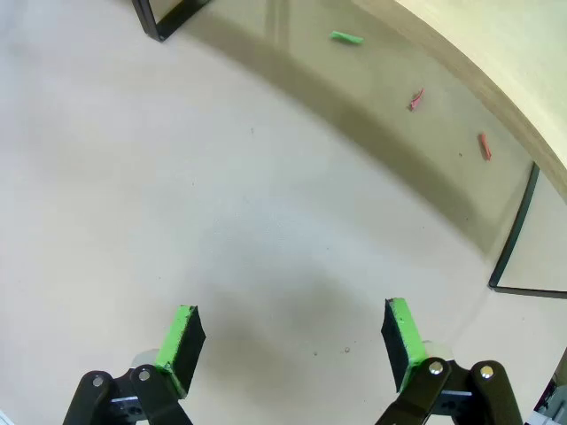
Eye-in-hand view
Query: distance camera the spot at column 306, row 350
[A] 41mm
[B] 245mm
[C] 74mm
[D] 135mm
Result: B
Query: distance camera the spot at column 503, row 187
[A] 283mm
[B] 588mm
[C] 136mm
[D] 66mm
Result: A
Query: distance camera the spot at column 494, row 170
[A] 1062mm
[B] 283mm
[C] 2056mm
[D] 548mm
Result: B
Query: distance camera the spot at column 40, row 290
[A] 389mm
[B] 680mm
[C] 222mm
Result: C
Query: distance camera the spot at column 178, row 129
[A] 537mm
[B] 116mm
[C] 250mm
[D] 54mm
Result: C
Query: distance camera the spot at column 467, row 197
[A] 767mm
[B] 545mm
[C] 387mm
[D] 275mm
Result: D
